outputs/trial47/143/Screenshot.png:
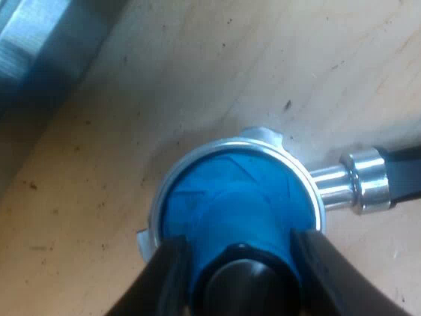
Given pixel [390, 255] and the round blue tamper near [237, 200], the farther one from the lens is pixel [390, 255].
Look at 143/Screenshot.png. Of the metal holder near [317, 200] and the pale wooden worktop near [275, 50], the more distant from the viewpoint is the pale wooden worktop.
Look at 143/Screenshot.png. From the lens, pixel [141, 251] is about 15.7 cm away.
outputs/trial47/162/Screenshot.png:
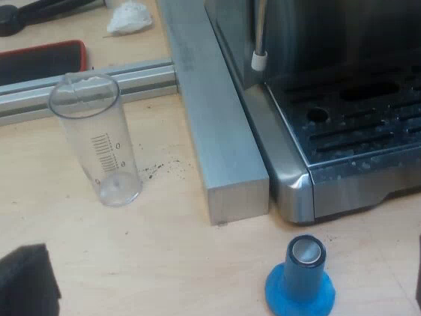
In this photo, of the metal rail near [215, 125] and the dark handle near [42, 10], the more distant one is the dark handle.
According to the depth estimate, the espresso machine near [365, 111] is 38.9 cm from the camera.
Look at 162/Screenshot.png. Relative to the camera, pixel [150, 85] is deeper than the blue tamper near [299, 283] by 19.8 cm.
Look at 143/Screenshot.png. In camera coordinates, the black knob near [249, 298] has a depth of 9.0 cm.
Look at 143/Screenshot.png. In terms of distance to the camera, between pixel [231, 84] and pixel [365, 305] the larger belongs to pixel [231, 84].
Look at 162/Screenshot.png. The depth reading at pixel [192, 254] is 36.9 cm.
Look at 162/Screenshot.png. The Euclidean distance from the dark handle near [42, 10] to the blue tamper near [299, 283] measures 50.2 cm.
